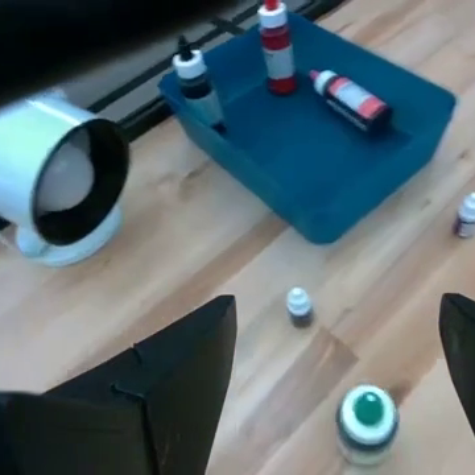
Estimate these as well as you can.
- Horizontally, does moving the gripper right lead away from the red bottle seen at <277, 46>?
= Yes.
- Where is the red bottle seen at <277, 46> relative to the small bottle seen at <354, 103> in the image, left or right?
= left
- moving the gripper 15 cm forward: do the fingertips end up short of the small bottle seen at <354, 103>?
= Yes.
